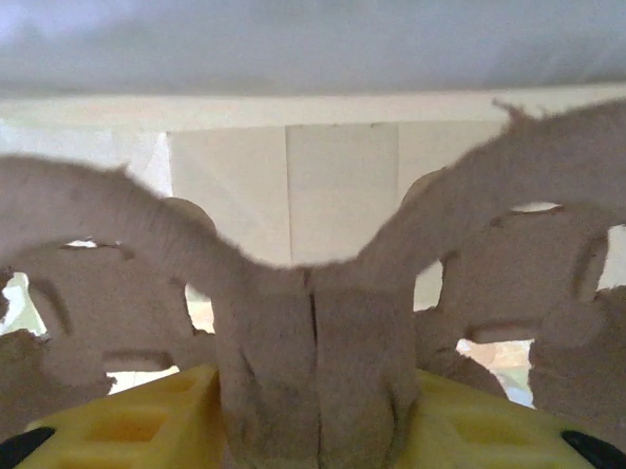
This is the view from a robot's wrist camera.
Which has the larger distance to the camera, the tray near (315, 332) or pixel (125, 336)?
The farther one is pixel (125, 336).
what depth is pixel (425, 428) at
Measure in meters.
Around 0.068 m.
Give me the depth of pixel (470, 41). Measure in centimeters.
About 21.8 cm.
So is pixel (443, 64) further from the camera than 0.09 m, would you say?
yes
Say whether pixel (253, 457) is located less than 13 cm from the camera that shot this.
yes
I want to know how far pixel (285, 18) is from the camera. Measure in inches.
Estimated at 8.7 in.
